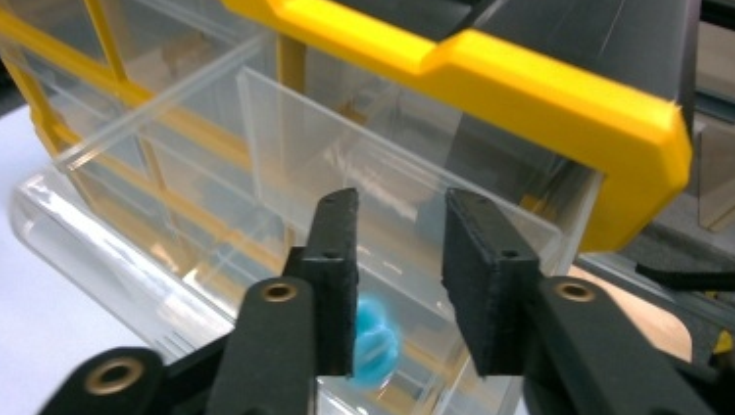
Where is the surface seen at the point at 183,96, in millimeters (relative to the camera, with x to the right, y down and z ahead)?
(-55, -33, 126)

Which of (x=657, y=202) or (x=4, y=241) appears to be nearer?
(x=657, y=202)

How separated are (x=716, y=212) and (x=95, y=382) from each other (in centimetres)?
181.4

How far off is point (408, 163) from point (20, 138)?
1.877 feet

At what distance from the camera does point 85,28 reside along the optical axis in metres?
0.231

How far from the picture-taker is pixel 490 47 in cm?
12.0

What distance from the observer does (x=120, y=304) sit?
74 millimetres

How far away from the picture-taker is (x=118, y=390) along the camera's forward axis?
0.054 meters

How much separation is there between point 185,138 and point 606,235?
0.134m

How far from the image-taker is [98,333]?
0.364 meters

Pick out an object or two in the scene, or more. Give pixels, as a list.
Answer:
- drawer (149, 159)

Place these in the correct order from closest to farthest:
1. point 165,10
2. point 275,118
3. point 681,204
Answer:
point 275,118, point 165,10, point 681,204

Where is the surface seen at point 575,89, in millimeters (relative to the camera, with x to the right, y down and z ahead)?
(55, -31, 111)

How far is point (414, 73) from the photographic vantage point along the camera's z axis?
0.415 ft

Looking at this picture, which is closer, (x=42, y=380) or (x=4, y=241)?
(x=42, y=380)

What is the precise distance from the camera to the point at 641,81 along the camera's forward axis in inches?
4.57

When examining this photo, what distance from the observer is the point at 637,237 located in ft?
4.456

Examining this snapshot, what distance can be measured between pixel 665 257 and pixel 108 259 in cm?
158.2
